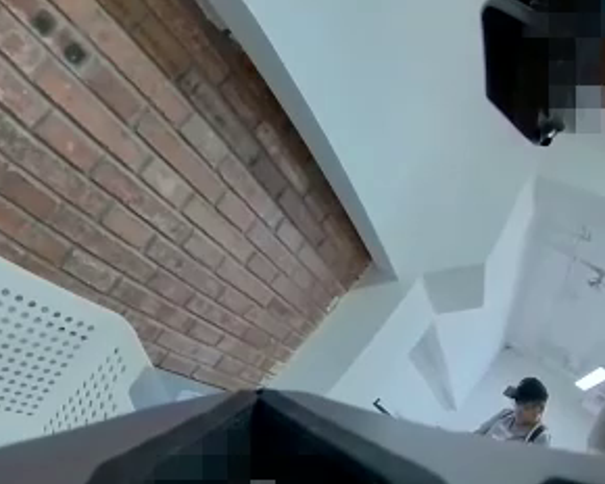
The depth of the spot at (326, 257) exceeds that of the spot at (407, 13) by 366 mm.
